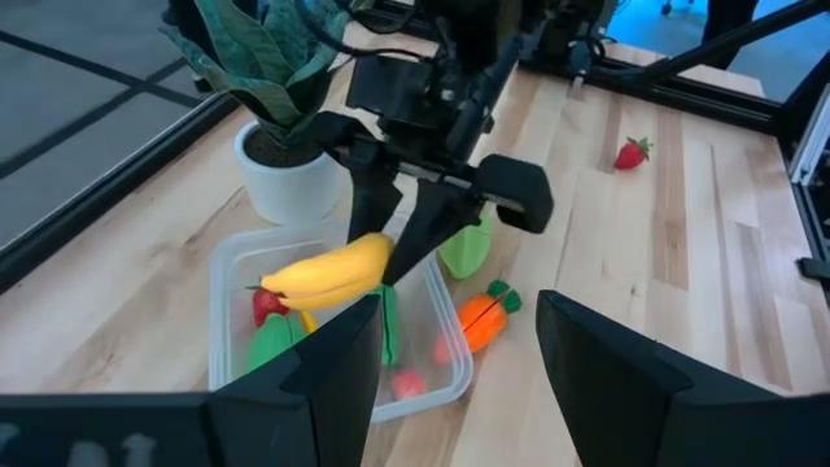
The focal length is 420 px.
Query: With a barrier placed midway between the orange carrot and the yellow banana, which side of it in the image, left or right, would the arm reach to grab the orange carrot?
Result: right
Query: Were the orange carrot and the yellow banana swapped, would the camera then see the orange carrot to the right or left of the yellow banana?
Result: left
